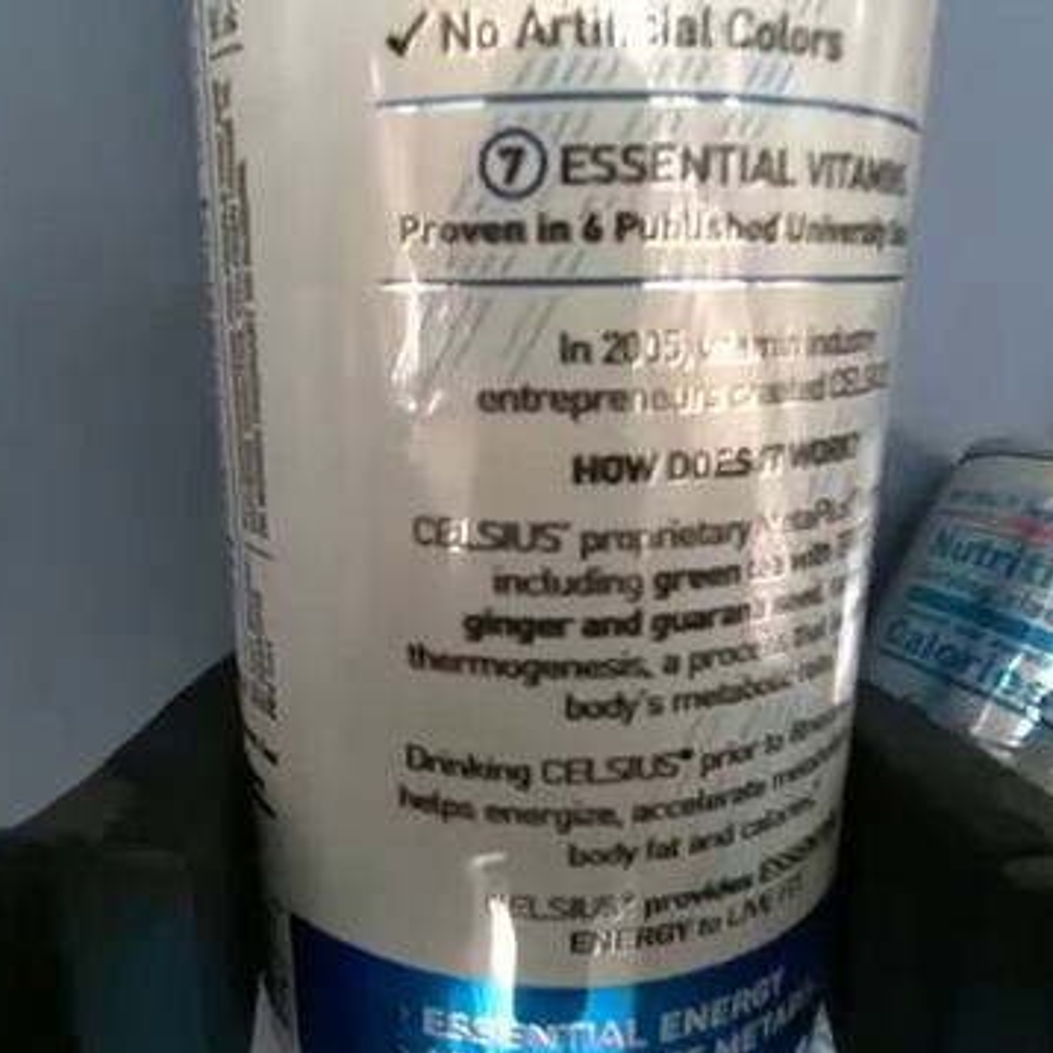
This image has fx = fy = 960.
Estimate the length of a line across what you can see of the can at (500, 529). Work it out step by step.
Real size ~ 5.0 cm
Endpoints: (230, 529), (872, 529)
Size in the image = 872 - 230 = 642 px
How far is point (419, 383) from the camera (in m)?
0.062
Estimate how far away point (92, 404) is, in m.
0.106
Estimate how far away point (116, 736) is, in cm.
11.6
